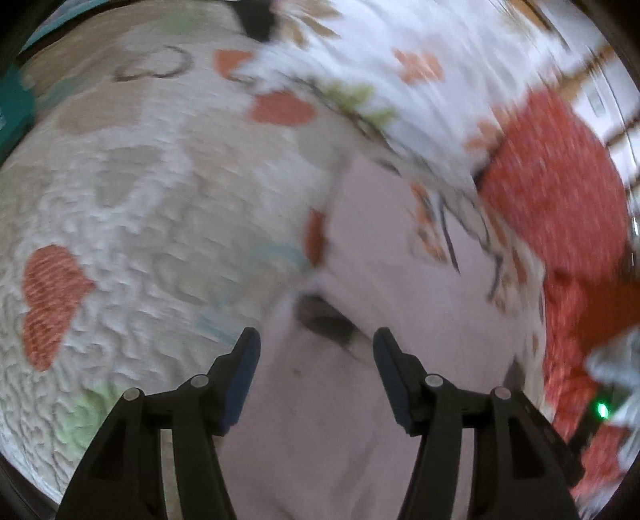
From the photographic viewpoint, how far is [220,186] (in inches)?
7.63

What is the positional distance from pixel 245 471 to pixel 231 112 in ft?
1.08

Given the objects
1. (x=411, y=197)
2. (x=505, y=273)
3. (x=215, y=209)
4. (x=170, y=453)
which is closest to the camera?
(x=170, y=453)

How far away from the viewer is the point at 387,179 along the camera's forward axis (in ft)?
0.95

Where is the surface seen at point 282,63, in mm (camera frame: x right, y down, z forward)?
(-45, -268, 238)

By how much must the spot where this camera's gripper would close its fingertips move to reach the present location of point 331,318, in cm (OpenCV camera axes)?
(1.2, 0.7, 6.9)

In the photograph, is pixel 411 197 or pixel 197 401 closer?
pixel 197 401

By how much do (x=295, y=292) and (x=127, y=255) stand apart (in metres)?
0.14

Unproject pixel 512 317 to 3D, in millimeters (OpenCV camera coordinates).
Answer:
(341, 86, 325)

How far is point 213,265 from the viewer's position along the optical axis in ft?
0.57

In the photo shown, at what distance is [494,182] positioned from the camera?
16.66 inches

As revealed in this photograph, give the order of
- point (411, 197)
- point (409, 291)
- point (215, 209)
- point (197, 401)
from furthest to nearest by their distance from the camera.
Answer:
1. point (411, 197)
2. point (409, 291)
3. point (215, 209)
4. point (197, 401)

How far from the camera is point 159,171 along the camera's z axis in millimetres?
167

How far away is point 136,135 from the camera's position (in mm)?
161

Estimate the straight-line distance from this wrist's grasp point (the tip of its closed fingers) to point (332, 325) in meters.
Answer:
0.07

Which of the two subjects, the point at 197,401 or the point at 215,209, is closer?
the point at 197,401

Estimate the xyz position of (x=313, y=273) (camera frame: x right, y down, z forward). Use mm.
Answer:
(-3, 5, 210)

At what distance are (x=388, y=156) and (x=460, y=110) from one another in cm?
13.7

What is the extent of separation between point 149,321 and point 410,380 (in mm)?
158

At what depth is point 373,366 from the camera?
201 millimetres

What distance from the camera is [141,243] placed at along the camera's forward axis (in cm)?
14.8

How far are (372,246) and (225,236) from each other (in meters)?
0.14

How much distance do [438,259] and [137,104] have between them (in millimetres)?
397

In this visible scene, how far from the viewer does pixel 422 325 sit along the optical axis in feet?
0.78

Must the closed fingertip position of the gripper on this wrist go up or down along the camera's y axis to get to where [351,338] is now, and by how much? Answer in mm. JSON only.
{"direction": "down", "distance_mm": 25}

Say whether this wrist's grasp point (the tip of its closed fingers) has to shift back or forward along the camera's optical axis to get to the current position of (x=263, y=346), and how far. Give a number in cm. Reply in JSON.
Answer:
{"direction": "forward", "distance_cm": 3.9}

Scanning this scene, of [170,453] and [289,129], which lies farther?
[289,129]
